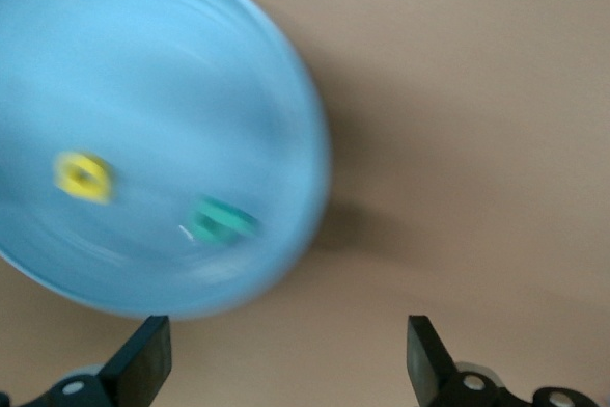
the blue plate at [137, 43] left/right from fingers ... left: 0.080m
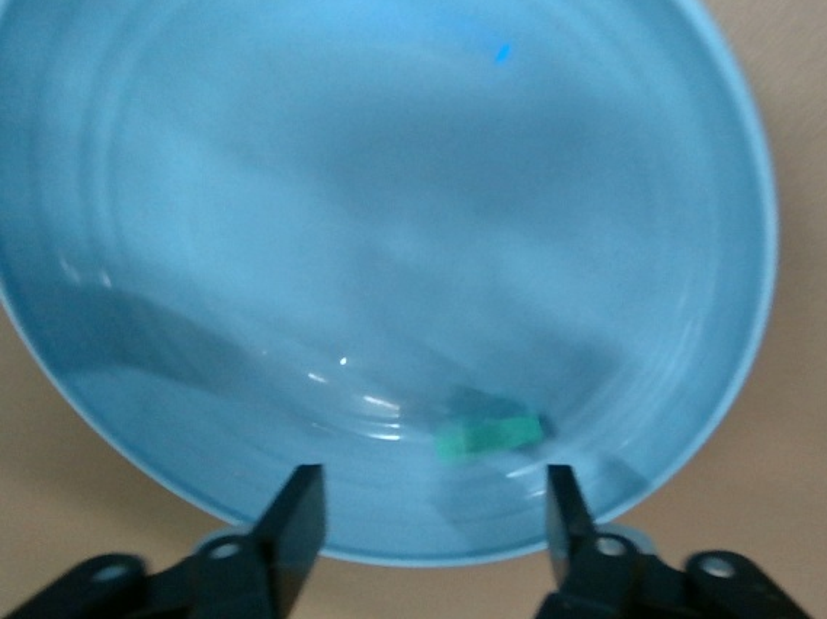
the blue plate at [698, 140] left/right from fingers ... right: 0.062m
